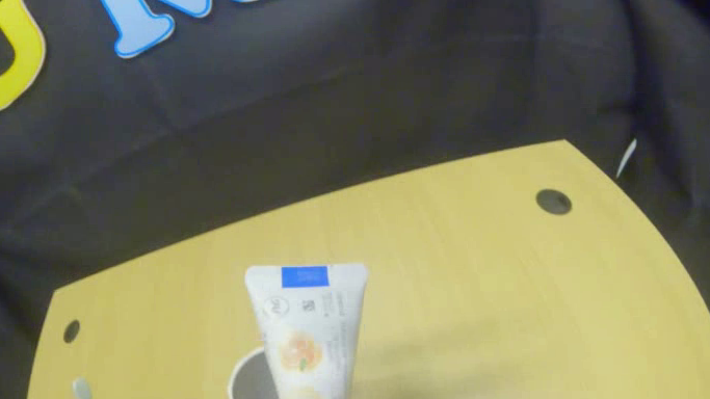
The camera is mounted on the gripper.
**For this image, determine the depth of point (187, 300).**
40.9 cm

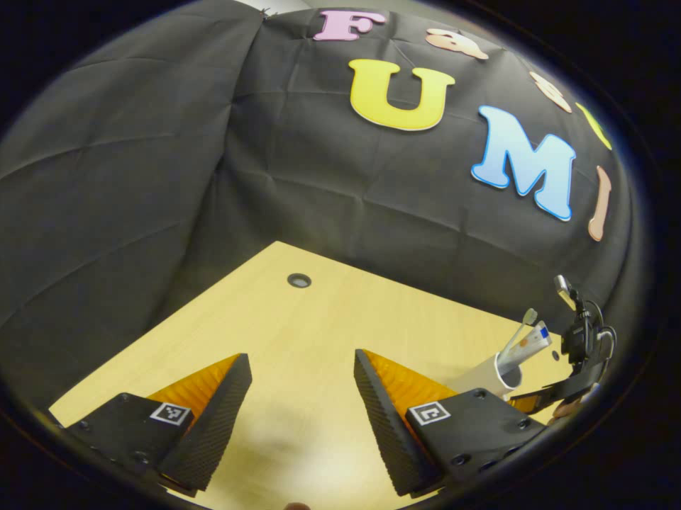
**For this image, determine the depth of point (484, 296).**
72.3 cm

